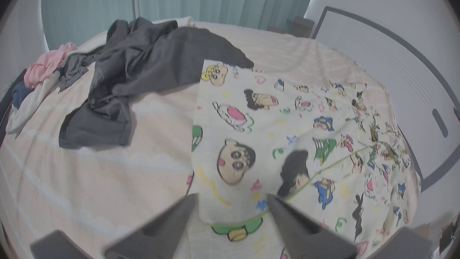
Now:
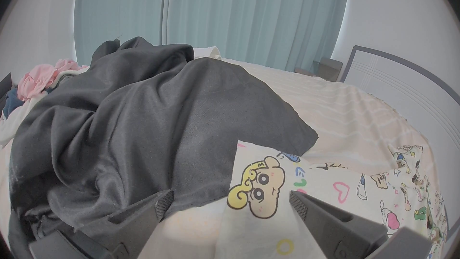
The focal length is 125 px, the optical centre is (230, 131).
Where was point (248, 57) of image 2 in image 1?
[221, 17]
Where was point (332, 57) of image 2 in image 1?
[304, 17]
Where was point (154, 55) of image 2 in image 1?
[159, 28]
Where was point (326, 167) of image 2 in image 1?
[251, 70]
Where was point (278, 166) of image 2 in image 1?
[223, 66]
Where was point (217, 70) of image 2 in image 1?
[192, 32]
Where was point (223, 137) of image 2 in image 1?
[197, 59]
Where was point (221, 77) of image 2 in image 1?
[194, 36]
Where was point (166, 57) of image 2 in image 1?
[165, 28]
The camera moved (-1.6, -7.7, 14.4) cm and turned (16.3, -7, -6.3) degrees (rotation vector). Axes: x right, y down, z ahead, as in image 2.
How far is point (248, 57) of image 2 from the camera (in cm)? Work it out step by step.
In image 1: (221, 17)
Lens distortion: too large to triangulate
Estimated depth ~ 108.2 cm
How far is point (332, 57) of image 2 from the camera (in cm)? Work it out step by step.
In image 1: (304, 17)
Lens distortion: too large to triangulate
Estimated depth ~ 100.2 cm
